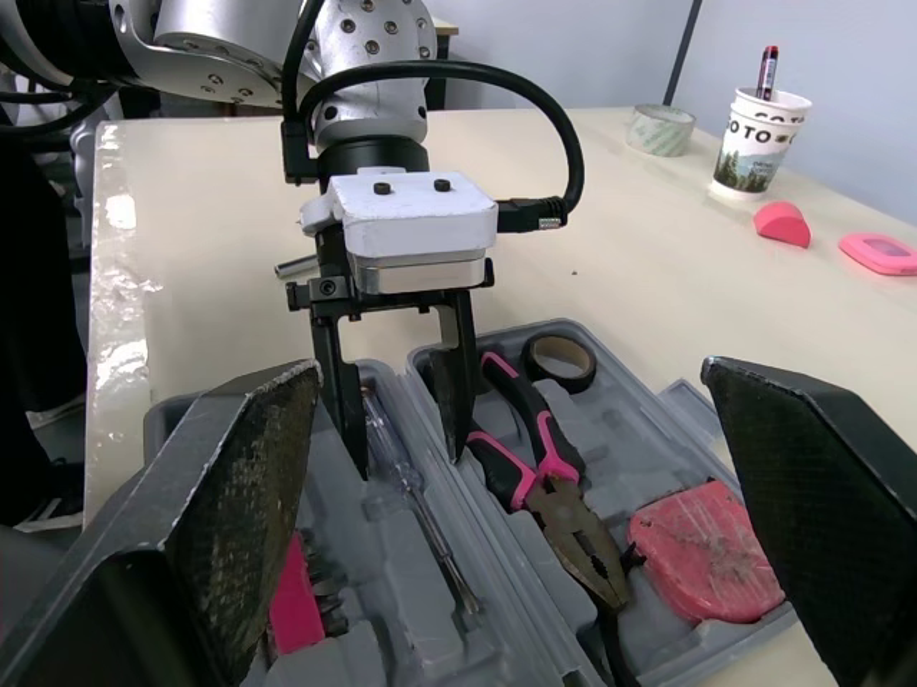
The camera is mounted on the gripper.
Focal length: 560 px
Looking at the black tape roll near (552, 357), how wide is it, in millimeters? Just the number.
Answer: 43
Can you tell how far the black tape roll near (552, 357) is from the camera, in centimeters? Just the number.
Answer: 32.6
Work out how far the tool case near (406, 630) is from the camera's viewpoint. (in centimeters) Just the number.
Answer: 19.5
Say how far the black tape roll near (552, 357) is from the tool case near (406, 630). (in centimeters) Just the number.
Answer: 17.7
